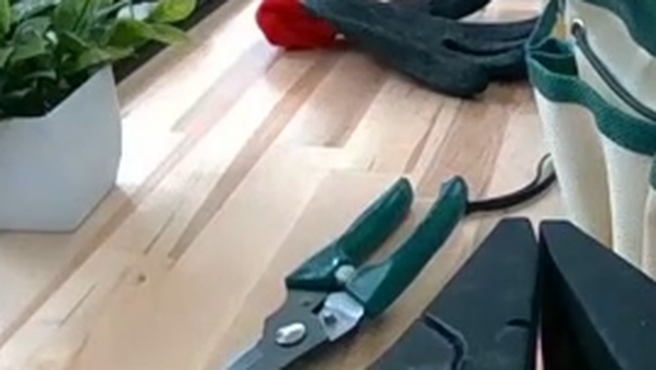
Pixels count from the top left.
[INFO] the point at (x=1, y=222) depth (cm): 42.2
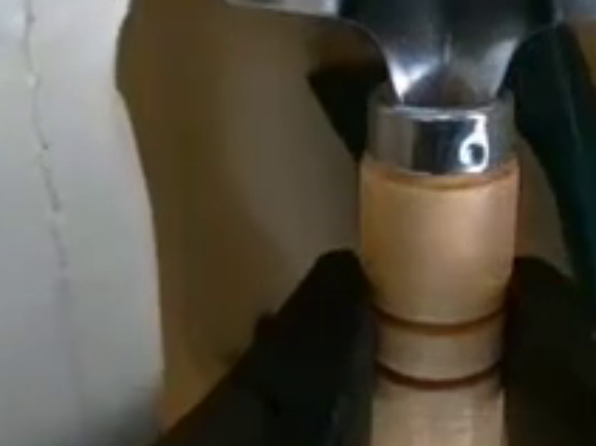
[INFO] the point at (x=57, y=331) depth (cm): 7.1
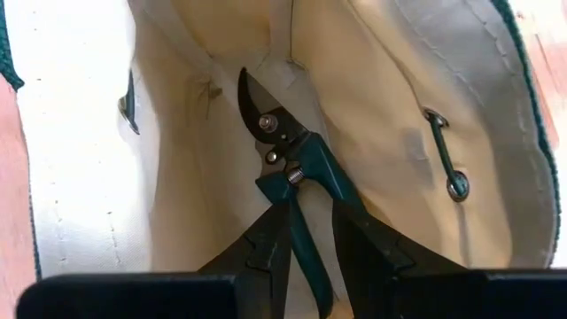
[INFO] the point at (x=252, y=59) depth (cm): 20.4
